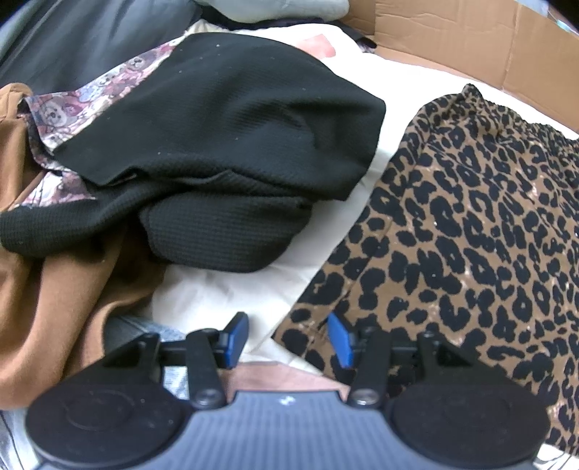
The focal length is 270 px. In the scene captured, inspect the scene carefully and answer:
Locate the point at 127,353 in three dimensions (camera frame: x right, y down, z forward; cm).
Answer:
(-5.6, 3.5, 7.6)

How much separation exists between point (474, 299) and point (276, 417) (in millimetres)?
162

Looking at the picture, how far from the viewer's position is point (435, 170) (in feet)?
0.626

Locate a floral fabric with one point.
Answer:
[72,108]

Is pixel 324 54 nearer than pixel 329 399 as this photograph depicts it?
No

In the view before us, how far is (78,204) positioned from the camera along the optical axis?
0.374ft

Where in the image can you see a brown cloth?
[54,289]

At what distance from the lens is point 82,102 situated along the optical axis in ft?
0.564

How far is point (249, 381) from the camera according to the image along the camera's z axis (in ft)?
0.458

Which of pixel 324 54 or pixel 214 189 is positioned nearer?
pixel 214 189

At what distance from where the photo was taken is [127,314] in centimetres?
14.0

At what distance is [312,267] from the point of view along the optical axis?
169mm

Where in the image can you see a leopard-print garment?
(470, 224)

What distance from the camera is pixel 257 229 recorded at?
0.423 feet

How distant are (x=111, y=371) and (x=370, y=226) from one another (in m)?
0.158

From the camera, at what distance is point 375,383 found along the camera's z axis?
0.064 metres

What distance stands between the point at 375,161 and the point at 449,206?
0.072 metres

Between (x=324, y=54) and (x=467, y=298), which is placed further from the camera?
(x=324, y=54)

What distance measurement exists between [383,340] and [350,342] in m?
0.014

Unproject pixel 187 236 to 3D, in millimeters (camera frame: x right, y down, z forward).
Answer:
(-49, -8, 123)
